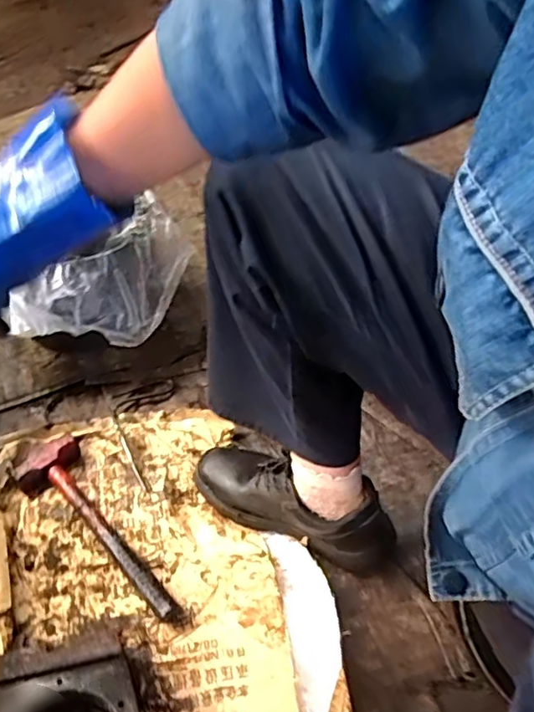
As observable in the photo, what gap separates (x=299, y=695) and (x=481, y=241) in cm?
51.5

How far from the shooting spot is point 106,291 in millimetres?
842

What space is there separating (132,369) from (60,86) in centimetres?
81.9

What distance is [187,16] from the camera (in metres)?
0.352

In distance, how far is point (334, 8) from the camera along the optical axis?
31.3cm

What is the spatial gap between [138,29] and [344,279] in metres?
1.200

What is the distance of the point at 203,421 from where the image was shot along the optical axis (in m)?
0.834

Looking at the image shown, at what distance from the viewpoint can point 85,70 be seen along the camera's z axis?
1.375 metres

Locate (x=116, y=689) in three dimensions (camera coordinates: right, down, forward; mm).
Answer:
(-156, 350, 529)

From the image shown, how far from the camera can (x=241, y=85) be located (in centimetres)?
35.5

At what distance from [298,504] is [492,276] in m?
0.467

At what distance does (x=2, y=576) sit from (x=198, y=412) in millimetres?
358

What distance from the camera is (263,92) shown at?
357 mm

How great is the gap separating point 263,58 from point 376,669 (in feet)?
1.964

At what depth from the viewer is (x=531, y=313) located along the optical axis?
0.257 metres

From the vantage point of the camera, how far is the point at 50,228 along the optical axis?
0.386m

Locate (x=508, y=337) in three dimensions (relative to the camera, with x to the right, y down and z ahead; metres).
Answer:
(0.087, -0.002, 0.259)

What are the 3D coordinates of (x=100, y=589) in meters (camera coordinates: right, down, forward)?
(-0.214, 0.301, 0.664)
